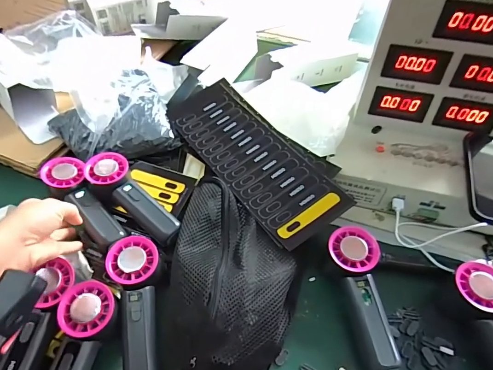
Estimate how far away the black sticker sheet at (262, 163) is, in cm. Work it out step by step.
Edge pixels: (198, 90), (325, 225)
Real size ≈ 26.8 cm
Size in the image = √((325 − 198)² + (225 − 90)²) = 185 px
Focal length ≈ 340 px
Distance from the camera = focal length × real size ÷ size in the image = 340 × 26.8 ÷ 185 = 49.3 cm
